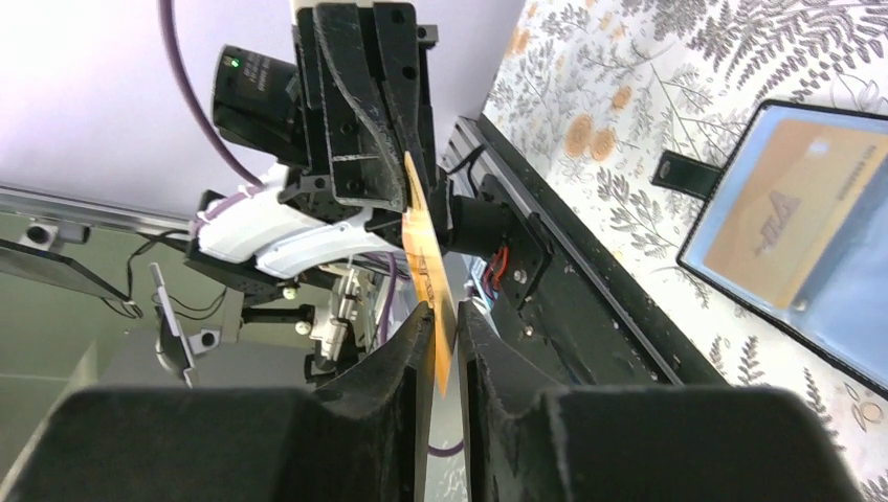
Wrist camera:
Sweeping your gaze from the left side of the picture, which of the orange credit card at pixel column 818, row 162 or the orange-yellow card at pixel column 417, row 232 would you notice later?

The orange credit card.

Would the orange credit card at pixel column 818, row 162 be on the left or right hand side of a person looking over the camera's shoulder?

Right.

